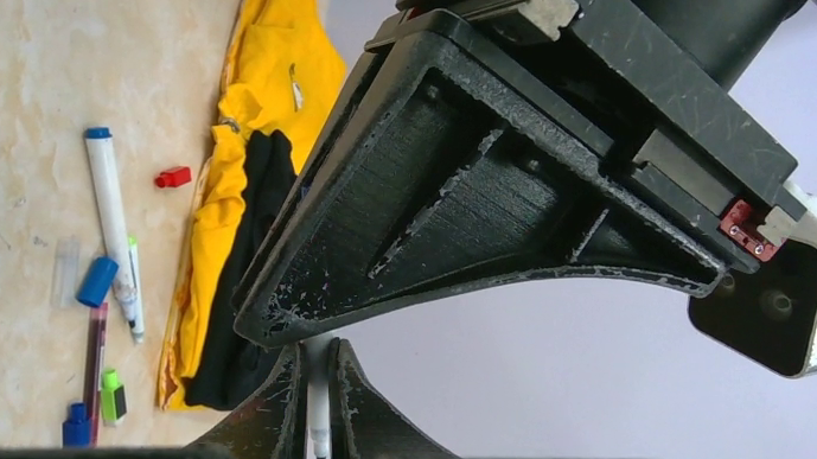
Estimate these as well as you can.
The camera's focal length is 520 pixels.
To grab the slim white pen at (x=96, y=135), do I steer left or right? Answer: Left.
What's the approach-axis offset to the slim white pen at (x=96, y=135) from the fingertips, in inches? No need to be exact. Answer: 7 in.
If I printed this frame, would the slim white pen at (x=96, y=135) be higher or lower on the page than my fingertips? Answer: Higher.
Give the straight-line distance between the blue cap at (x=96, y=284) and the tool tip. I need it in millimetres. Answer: 227 mm.
